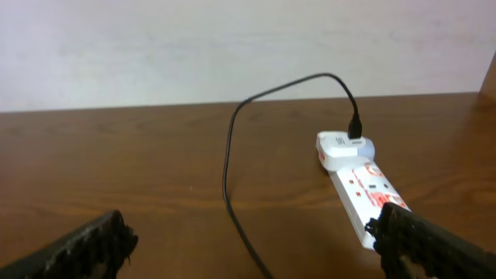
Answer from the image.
- Determine if the adapter at 345,149 is positioned left of the end effector.
- No.
- Determine if the socket at 363,190 is positioned left of the end effector.
- No.
- What's the approach distance from the fingertips to the socket at 363,190?
- Approx. 183 mm.
